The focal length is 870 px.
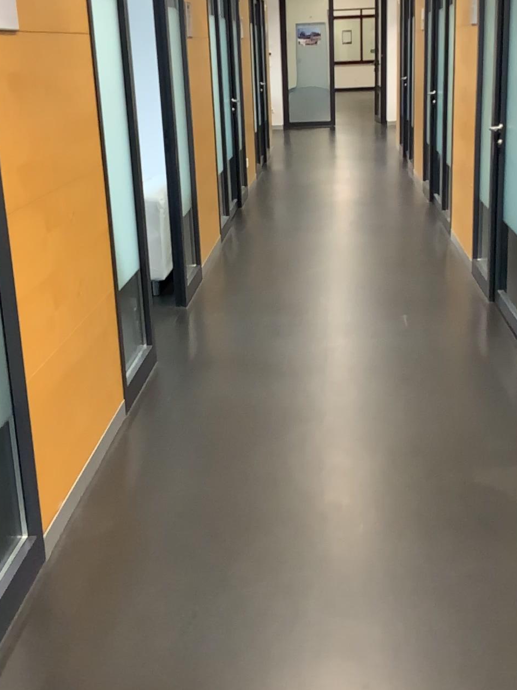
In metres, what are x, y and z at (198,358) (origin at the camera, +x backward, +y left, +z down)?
(-4.40, 0.30, 0.07)

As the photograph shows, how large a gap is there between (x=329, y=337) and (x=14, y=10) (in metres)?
2.50

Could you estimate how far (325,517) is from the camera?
2912 mm

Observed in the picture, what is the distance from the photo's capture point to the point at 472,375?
3990 millimetres

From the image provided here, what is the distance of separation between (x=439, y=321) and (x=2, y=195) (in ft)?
9.54

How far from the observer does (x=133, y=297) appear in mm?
4293

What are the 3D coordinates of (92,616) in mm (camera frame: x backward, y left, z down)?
(-2487, 458, 746)

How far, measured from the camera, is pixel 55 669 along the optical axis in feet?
7.51

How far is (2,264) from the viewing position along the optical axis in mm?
2390

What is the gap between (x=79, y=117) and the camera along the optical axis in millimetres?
3024

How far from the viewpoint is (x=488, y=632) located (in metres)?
2.34

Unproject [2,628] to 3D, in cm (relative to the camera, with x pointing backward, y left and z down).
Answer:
(-242, 69, 76)

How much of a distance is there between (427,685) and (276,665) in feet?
1.23

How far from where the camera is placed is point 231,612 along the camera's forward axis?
8.12 feet

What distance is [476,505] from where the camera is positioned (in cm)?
292

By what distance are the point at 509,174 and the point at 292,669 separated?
109 inches

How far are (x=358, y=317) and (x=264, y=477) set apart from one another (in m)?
1.85

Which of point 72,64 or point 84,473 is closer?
point 72,64

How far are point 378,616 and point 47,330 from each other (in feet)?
4.31
